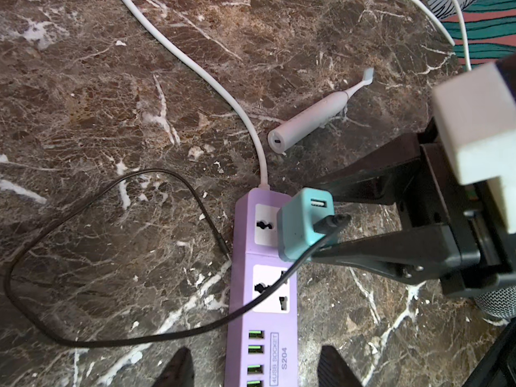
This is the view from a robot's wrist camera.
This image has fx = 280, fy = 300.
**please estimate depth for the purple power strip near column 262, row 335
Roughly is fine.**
around 8 in

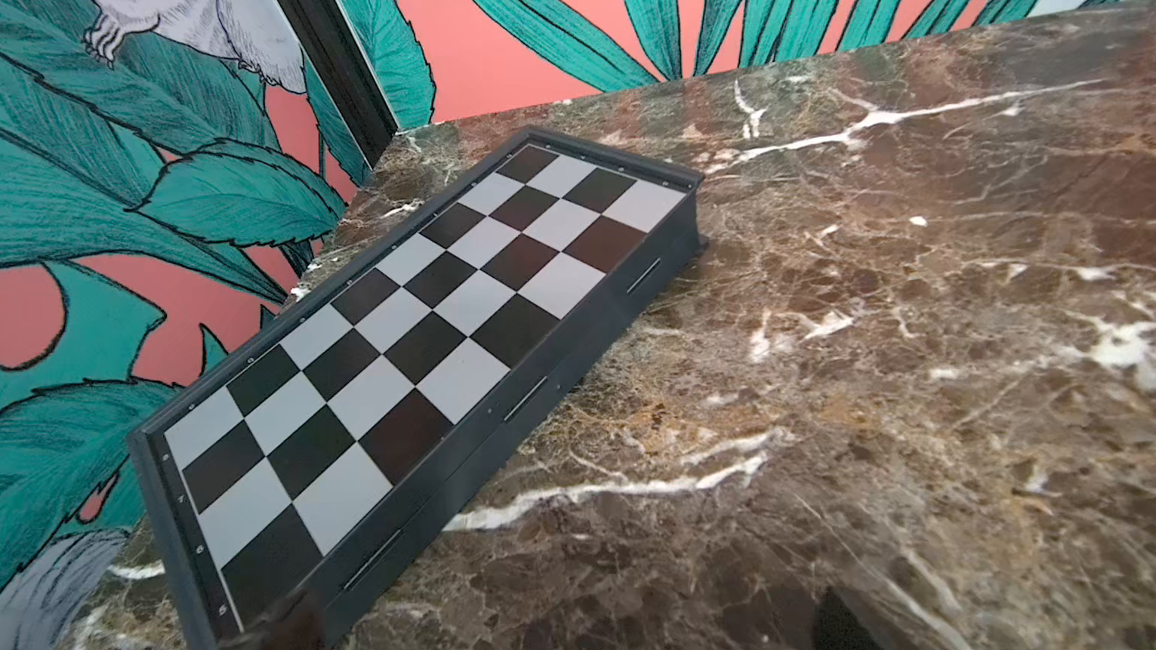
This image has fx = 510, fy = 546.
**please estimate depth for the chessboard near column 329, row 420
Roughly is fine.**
around 8 in

